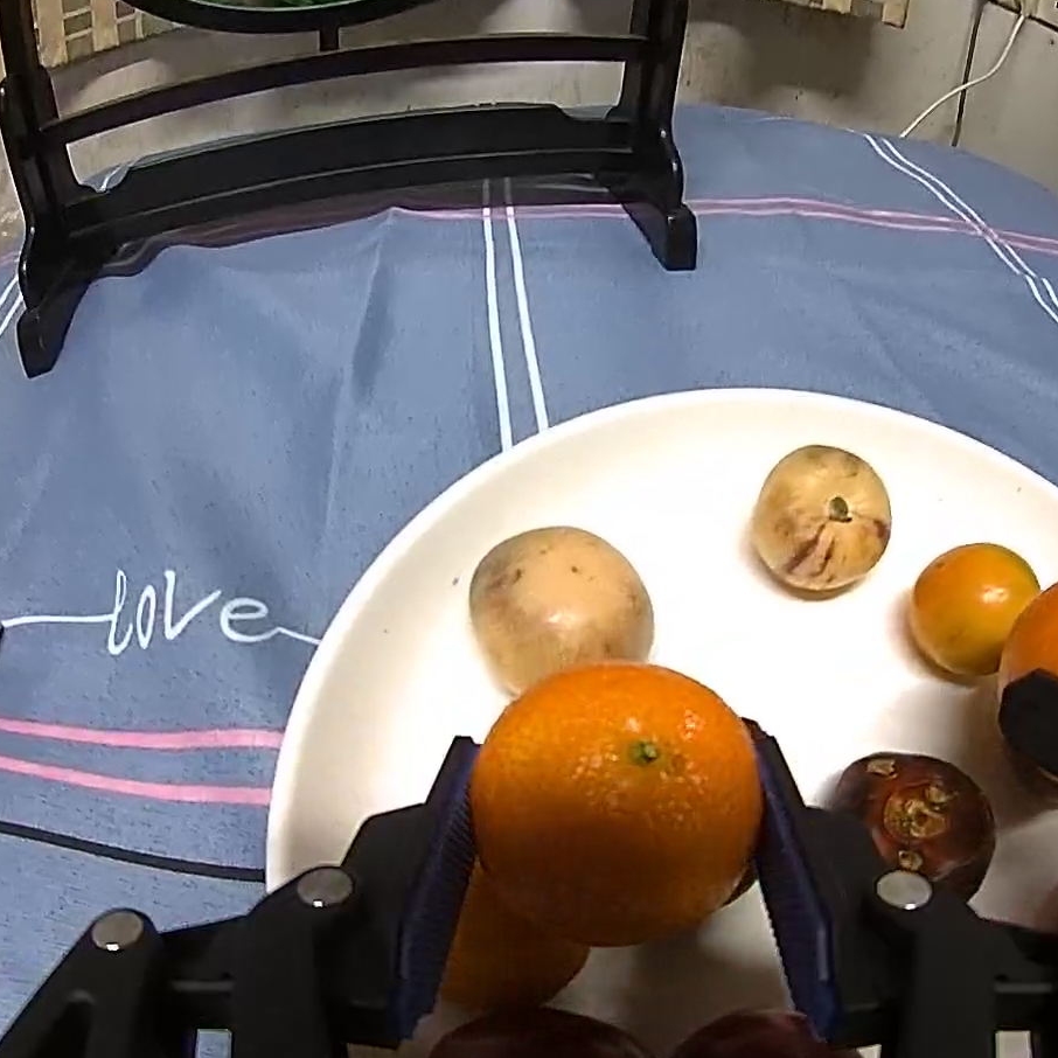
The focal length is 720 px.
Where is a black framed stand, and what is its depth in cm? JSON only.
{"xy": [75, 225], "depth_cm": 27.8}
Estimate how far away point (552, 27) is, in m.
0.76
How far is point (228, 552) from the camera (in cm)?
19.0
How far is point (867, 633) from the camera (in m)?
0.19
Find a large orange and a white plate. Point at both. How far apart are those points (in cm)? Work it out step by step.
Large orange: pixel (613, 789), depth: about 9.4 cm
White plate: pixel (684, 489), depth: about 20.7 cm
Gap in the image plane: about 5.7 cm
Depth gap = 20.7 - 9.4 = 11.3 cm
Distance = sqrt(gap in the image plane^2 + depth gap^2) = sqrt(5.7^2 + 11.3^2) = 12.7 cm
